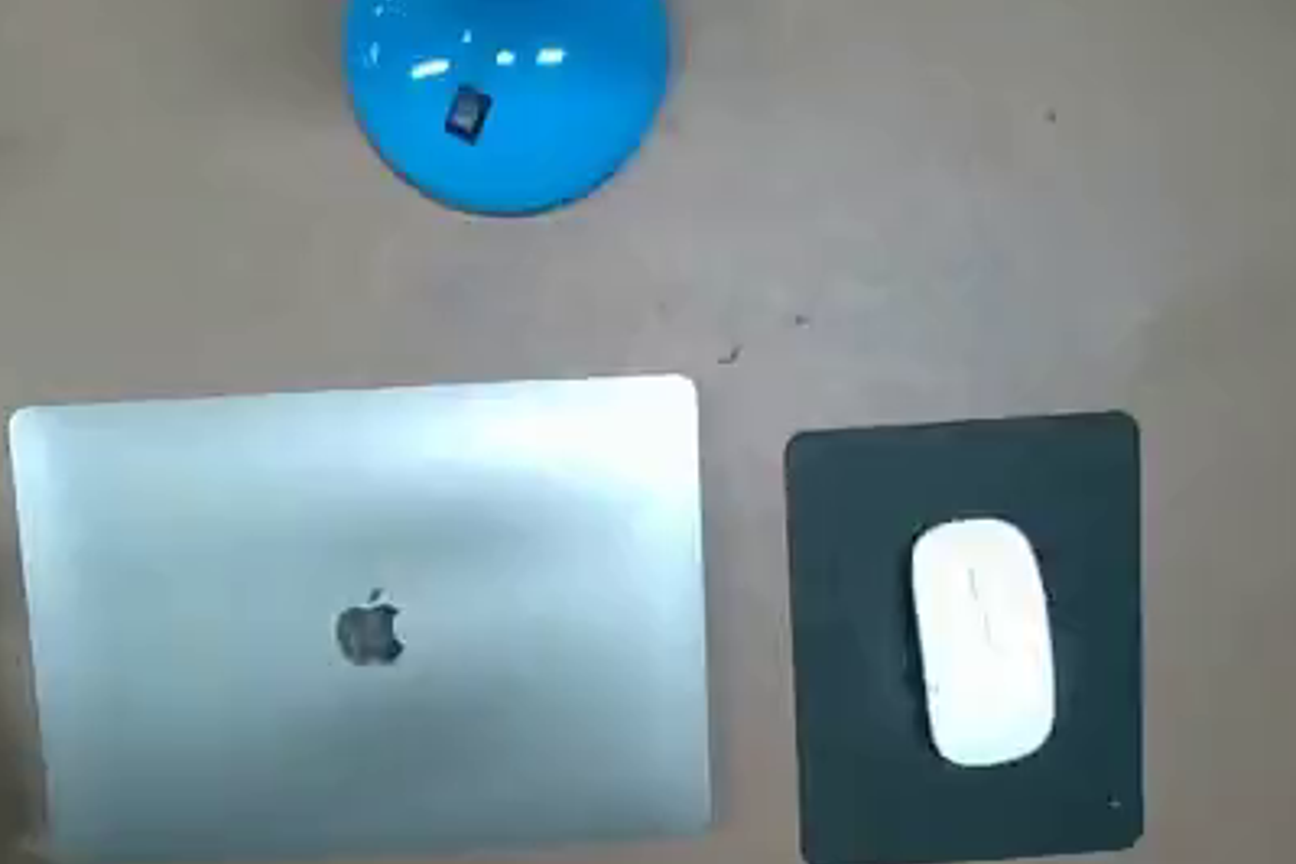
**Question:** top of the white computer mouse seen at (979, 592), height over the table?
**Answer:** 2.5 cm.

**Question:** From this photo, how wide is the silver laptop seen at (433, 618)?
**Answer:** 21.2 cm.

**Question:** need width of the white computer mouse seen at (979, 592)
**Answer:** 5.9 cm.

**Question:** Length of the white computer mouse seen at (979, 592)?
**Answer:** 11.1 cm.

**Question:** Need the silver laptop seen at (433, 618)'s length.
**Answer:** 30.5 cm.

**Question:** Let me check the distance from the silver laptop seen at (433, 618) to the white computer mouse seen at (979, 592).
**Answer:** 24.4 cm.

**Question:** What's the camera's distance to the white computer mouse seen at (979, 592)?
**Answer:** 55.6 cm.

